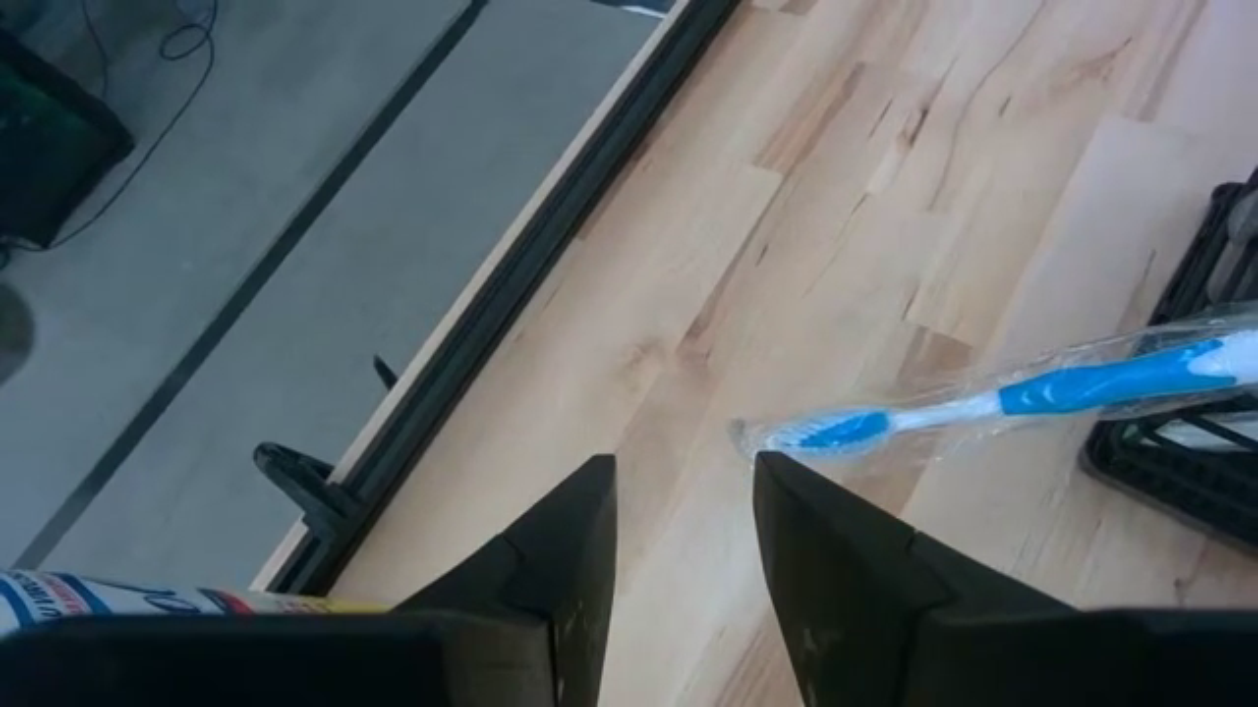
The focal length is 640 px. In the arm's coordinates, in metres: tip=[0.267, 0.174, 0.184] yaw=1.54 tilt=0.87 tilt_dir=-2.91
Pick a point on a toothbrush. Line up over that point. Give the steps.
Toothbrush: at (1211, 364)
Spot straight below the gripper: (790, 601)
Offset right in the image ≈ 0.125 m
Offset up in the image ≈ 0.042 m
Image right, in the arm's axes = (cos(yaw), sin(yaw)) = (cos(1.54), sin(1.54)) = (0.031, 1.000)
Image up, in the arm's axes = (-sin(yaw), cos(yaw)) = (-1.000, 0.031)
Move = offset right * image right + offset up * image up = 0.125 * (0.031, 1.000) + 0.042 * (-1.000, 0.031) = (-0.038, 0.126) m
Target = tip + move = (0.267, 0.174) + (-0.038, 0.126) = (0.229, 0.300) m
Distance to move = sqrt((-0.038)^2 + 0.126^2) = 0.132 m
Lined up already (within 0.02 m)? 0.132 >= 0.02, so no
